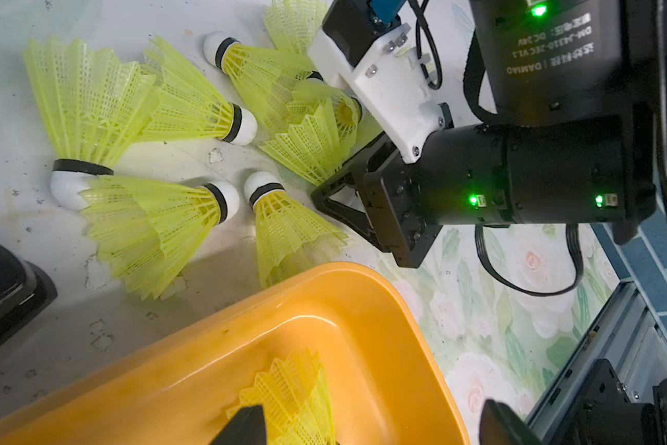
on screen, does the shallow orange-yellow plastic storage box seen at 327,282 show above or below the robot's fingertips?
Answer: Above
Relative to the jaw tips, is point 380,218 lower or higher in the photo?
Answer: Higher
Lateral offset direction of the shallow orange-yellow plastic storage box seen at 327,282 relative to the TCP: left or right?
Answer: left
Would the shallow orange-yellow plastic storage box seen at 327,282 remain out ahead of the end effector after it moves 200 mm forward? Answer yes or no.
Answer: No
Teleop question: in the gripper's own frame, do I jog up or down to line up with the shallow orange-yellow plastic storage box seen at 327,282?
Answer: Down
